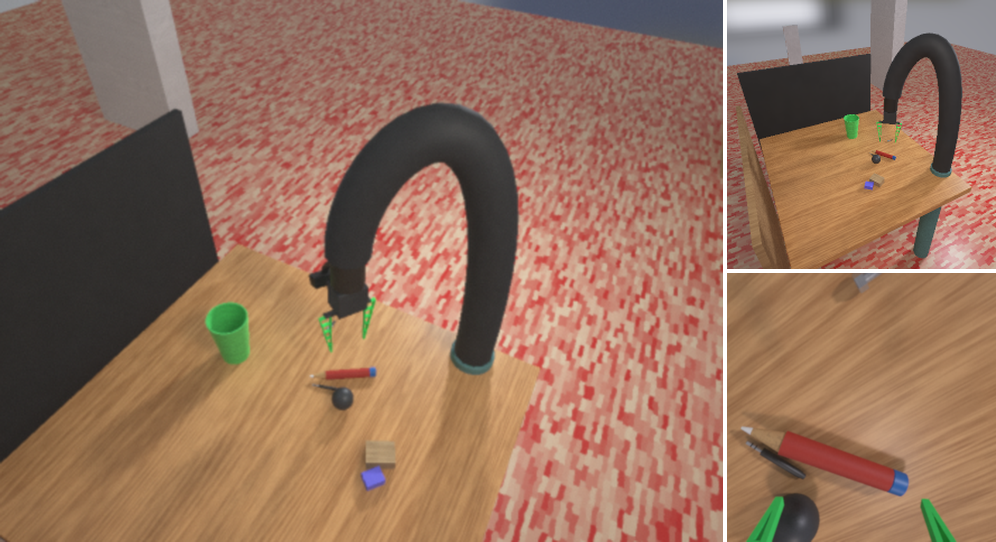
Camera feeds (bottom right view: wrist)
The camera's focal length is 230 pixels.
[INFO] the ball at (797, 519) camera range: 0.171 m
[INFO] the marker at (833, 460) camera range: 0.168 m
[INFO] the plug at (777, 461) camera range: 0.181 m
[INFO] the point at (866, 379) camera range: 0.159 m
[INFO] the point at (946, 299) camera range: 0.139 m
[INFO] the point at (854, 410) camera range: 0.170 m
